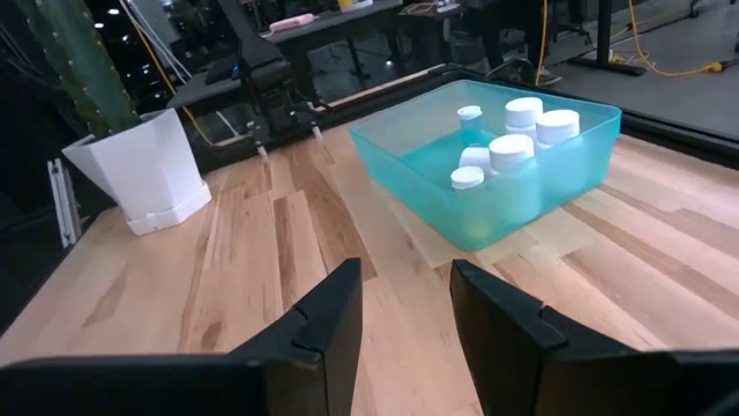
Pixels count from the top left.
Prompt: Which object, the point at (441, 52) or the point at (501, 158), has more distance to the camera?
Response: the point at (441, 52)

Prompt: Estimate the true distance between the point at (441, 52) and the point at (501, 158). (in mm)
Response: 2531 mm

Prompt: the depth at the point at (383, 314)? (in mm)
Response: 296 mm

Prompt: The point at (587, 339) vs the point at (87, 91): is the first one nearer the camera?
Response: yep

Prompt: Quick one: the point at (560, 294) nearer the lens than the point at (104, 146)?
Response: yep

